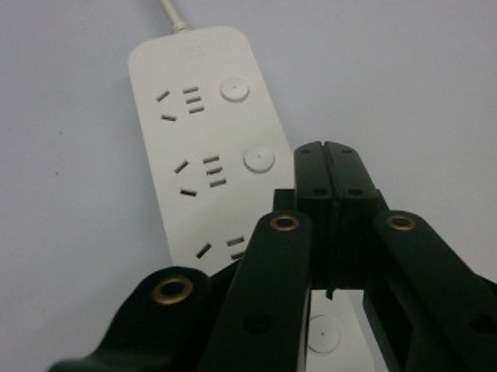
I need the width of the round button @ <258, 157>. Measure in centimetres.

about 1.5 centimetres

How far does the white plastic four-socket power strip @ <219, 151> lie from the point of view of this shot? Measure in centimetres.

about 17.0 centimetres

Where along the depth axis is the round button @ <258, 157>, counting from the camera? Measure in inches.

about 6.6 inches

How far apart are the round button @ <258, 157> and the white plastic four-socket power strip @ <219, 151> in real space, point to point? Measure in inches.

about 0.8 inches

